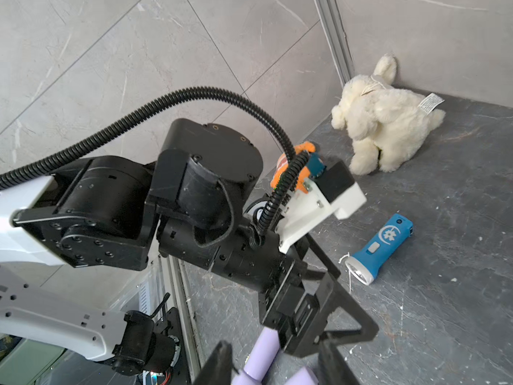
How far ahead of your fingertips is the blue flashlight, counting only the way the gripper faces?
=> 24.9 centimetres.
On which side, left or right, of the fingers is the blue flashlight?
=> Right.
